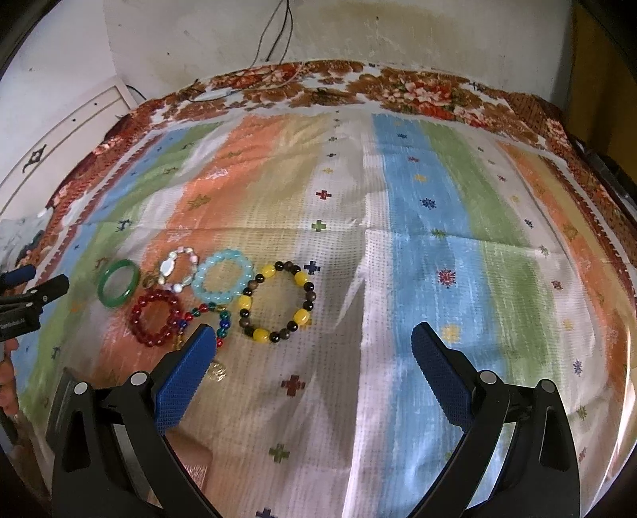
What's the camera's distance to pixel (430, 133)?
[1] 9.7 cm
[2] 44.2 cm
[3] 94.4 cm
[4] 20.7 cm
[2]

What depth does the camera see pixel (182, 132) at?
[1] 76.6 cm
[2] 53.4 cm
[2]

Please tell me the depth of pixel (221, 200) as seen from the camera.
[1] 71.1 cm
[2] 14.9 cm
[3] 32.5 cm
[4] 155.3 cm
[3]

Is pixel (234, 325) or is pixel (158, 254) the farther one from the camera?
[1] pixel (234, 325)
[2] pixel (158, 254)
[2]

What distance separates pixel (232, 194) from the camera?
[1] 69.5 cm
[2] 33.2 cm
[2]

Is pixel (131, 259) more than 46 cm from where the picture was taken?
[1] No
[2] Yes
[1]

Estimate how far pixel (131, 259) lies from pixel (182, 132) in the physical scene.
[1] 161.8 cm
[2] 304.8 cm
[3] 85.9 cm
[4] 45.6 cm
[4]

